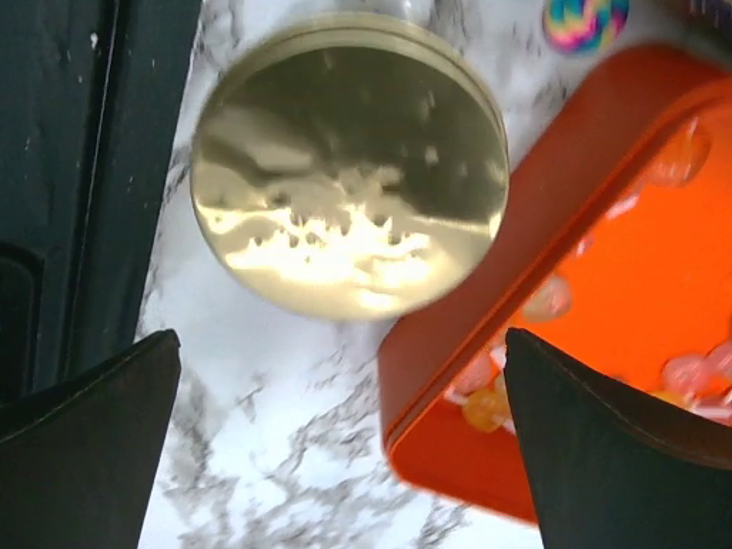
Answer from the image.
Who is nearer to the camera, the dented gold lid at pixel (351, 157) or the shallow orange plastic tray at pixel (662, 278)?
I'd say the dented gold lid.

